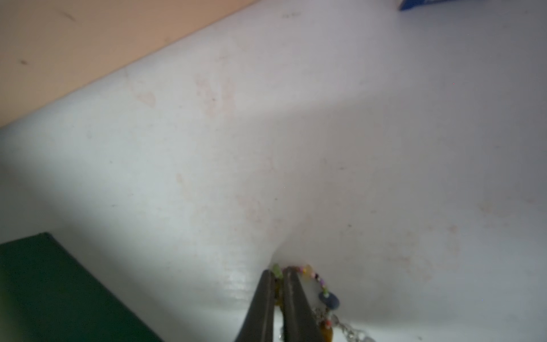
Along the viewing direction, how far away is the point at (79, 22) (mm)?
The depth is 75 mm.
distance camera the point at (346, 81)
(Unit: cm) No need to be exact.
Estimated at 8 cm.
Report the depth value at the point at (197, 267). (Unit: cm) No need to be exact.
Roughly 9 cm from the viewpoint.
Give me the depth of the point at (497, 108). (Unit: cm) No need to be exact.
The camera is 7 cm from the point at (497, 108).
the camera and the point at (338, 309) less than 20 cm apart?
Yes.
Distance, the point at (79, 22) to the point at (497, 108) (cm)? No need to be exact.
Best guess: 16 cm.
